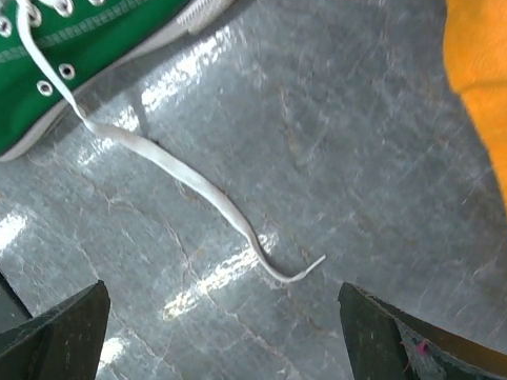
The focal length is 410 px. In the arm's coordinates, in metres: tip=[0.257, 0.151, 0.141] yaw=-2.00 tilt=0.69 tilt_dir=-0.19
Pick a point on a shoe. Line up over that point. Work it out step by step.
Shoe: pixel (20, 79)
Going straight down, the gripper lands at: (262, 231)
Error right in the image ≈ -0.131 m
Error up in the image ≈ 0.093 m
Image right, in the arm's axes = (cos(yaw), sin(yaw)) = (cos(-2.00), sin(-2.00)) = (-0.416, -0.909)
Image up, in the arm's axes = (-sin(yaw), cos(yaw)) = (0.909, -0.416)
Move = error right × image right + error up × image up = -0.131 × (-0.416, -0.909) + 0.093 × (0.909, -0.416) = (0.139, 0.080) m
New position = tip + move = (0.257, 0.151) + (0.139, 0.080) = (0.396, 0.231) m
Length of the move = √(0.139² + 0.080²) = 0.160 m
Lined up before moving (within 0.02 m)? 0.160 ≥ 0.02, so no
